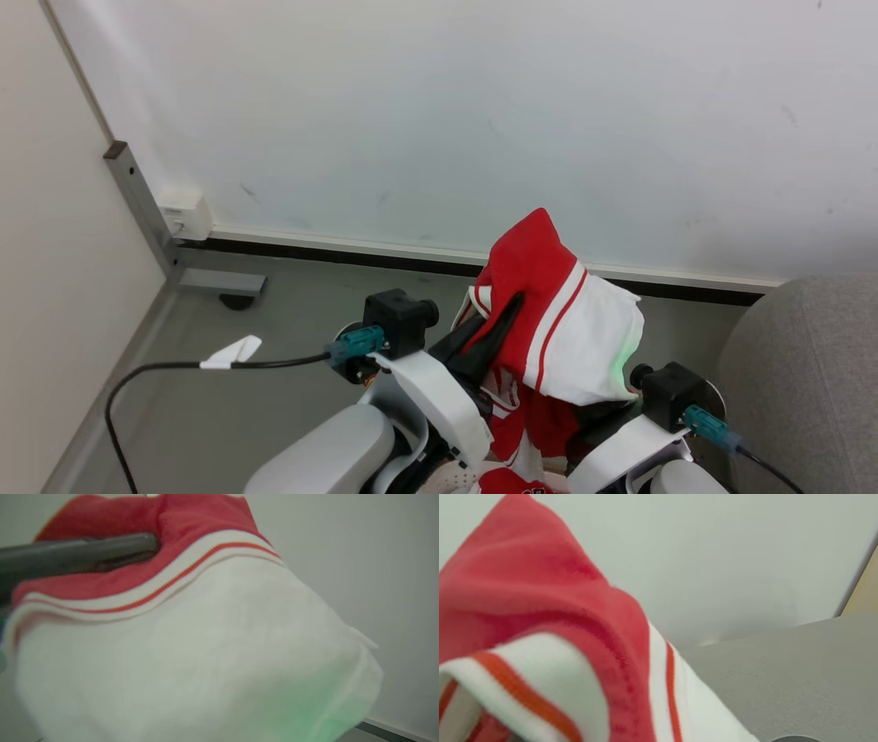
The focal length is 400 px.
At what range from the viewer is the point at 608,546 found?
807mm

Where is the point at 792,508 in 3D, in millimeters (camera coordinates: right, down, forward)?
(321, -265, 1064)

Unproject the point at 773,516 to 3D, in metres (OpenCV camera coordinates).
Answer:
(0.275, -0.248, 1.061)

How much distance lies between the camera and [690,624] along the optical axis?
113.6 cm

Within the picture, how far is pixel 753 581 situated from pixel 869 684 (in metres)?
0.439

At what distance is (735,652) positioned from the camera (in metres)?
0.779

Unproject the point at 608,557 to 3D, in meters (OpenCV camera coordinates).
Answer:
(-0.101, -0.125, 0.814)

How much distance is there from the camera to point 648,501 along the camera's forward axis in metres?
0.831

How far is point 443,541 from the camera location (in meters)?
0.557

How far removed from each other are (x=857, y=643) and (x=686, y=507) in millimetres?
455

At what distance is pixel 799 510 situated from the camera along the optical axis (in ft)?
3.533

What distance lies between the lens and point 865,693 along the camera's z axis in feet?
2.391

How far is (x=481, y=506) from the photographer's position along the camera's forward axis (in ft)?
1.902

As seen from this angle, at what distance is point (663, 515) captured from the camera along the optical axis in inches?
34.62
